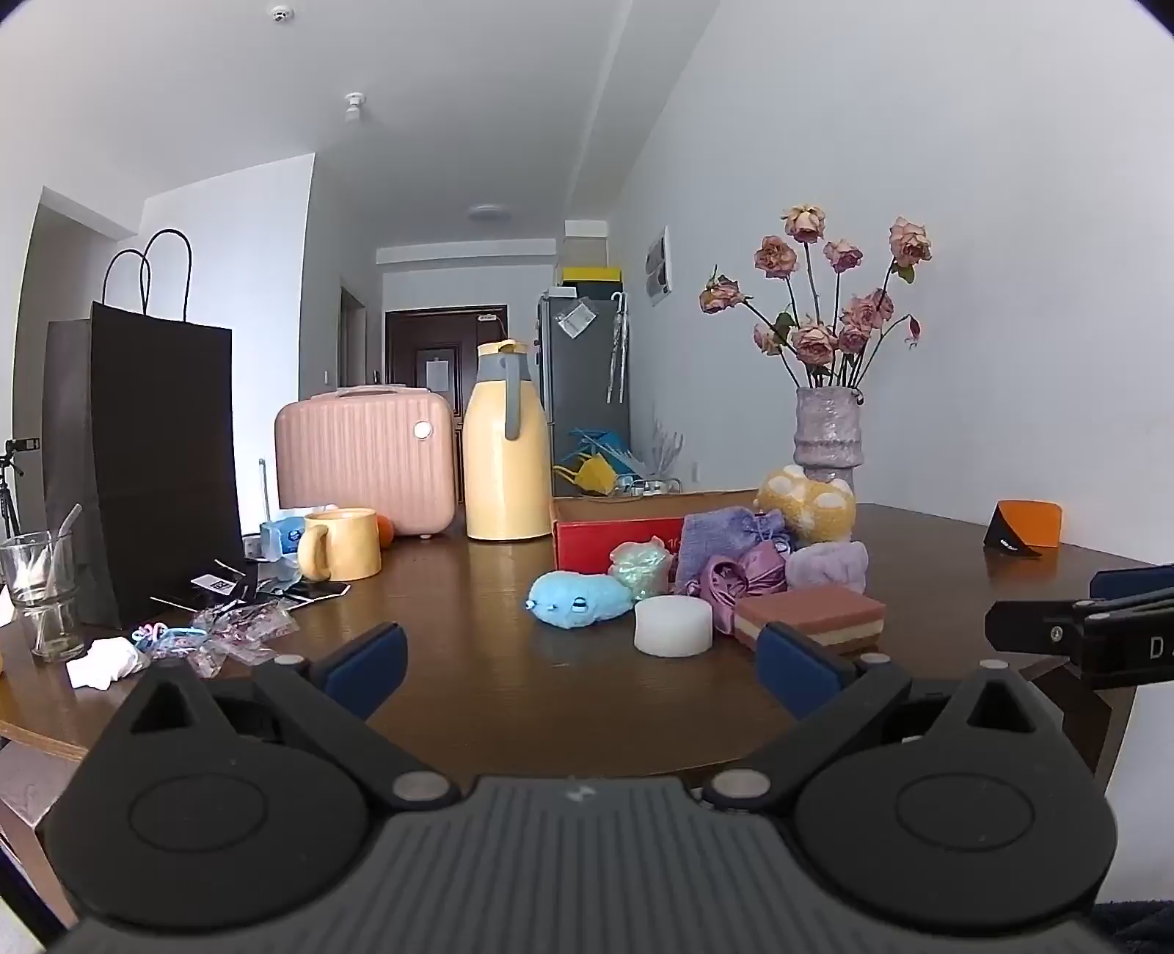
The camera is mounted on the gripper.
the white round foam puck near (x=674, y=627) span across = 5.7 cm
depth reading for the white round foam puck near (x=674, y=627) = 38.5 cm
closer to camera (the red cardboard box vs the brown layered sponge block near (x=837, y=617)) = the brown layered sponge block
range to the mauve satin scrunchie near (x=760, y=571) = 46.8 cm
